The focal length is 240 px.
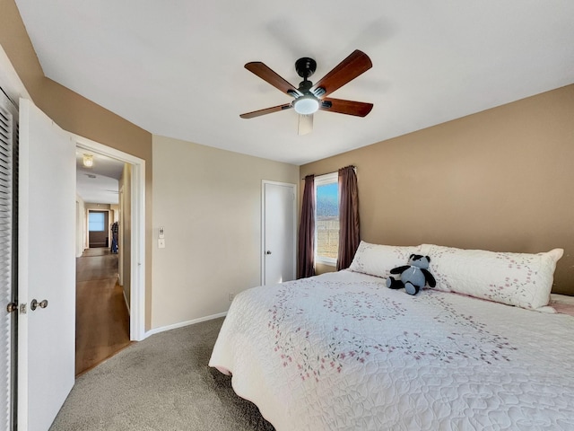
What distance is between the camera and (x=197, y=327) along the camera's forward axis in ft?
9.88

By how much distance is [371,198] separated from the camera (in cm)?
320

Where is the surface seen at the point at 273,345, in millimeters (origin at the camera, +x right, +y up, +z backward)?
(-84, -781, -1429)

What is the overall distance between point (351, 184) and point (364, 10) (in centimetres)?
228

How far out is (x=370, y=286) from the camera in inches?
82.2

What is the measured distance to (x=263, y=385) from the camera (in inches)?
55.2

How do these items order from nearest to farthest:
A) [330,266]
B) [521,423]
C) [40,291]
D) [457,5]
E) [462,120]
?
[521,423] < [457,5] < [40,291] < [462,120] < [330,266]

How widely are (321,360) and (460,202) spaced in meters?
2.19

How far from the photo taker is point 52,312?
1558 millimetres

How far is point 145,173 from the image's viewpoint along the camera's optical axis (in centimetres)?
274

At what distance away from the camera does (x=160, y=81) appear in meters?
1.82

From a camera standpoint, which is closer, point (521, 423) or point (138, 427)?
point (521, 423)

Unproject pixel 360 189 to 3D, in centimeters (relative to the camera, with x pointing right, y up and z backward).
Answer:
(103, 37, -334)

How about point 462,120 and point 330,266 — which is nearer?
point 462,120

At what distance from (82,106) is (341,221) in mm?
3078

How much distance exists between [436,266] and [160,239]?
9.73ft

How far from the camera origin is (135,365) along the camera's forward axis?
2213 millimetres

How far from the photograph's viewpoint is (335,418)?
0.98m

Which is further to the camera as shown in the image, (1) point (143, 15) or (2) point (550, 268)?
(2) point (550, 268)

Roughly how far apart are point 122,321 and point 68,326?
1.64 metres

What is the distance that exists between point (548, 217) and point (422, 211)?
965 millimetres

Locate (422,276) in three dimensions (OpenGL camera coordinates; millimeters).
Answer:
(1115, -497, -1945)

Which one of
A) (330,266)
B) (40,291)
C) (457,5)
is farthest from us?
(330,266)
